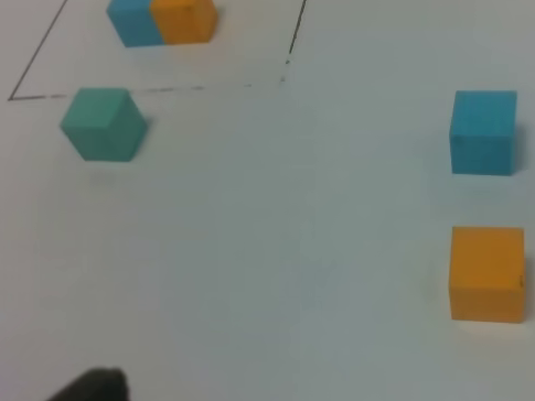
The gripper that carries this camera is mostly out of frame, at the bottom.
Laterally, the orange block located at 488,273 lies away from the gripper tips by 71 mm to the right.
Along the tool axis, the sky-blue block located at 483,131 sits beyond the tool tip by 299 mm.
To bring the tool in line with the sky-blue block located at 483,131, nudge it right.
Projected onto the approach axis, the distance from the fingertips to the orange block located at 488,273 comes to 217 mm.
